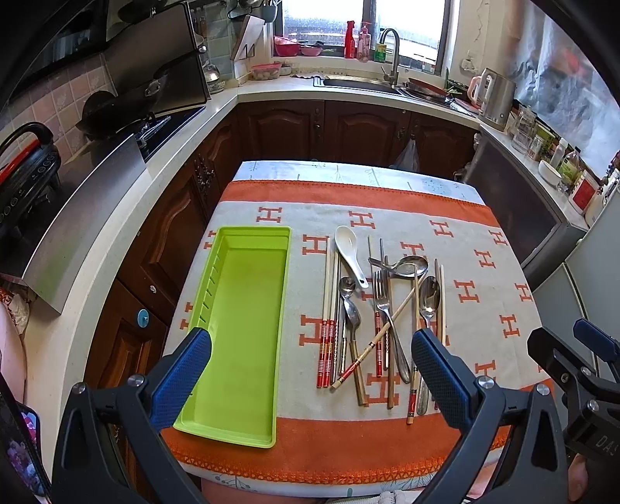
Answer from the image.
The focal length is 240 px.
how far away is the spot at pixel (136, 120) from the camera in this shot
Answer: 492 mm
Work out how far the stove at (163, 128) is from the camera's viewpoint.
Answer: 548 mm
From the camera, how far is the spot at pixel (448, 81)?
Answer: 942 mm
